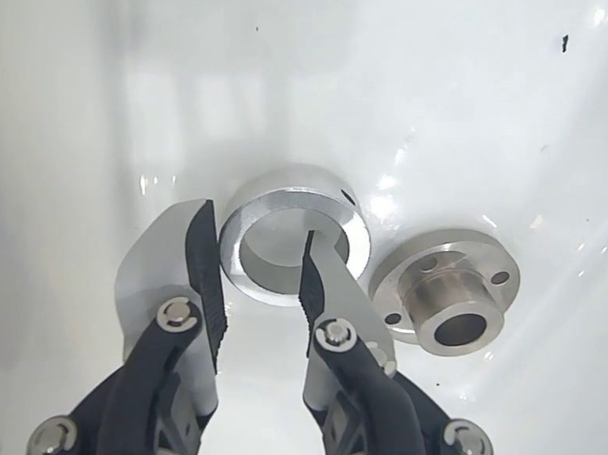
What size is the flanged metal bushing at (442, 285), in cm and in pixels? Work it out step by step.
Actual size ≈ 4.6 cm
Opposite edges: (418, 343), (467, 229)
Size in the image = sqrt((467 - 418)^2 + (343 - 229)^2) = 124 px
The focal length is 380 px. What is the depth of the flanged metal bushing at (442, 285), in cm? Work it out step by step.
Distance = focal length * actual size / size in the image = 380 * 4.6 / 124 = 14.1 cm
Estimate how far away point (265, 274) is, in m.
0.14
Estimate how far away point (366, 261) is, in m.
0.13
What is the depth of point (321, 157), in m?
0.12
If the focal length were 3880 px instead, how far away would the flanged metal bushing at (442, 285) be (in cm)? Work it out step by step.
Distance = focal length * actual size / size in the image = 3880 * 4.6 / 124 = 143.9 cm
